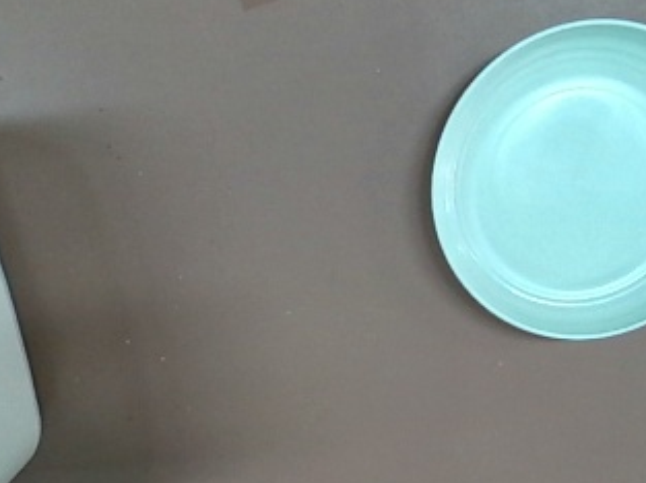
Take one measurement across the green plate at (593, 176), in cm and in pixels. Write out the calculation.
Actual size ≈ 19.9 cm
Edges: (590, 21), (590, 337)
Size in pixels = 337 - 21 = 316 px
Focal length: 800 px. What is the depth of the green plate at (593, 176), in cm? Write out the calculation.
Distance = focal length * actual size / size in pixels = 800 * 19.9 / 316 = 50.4 cm
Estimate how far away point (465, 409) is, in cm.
56.7
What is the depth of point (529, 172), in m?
0.52
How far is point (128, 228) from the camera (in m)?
0.54
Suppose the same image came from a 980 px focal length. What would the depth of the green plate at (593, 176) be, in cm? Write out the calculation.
Distance = focal length * actual size / size in pixels = 980 * 19.9 / 316 = 61.7 cm
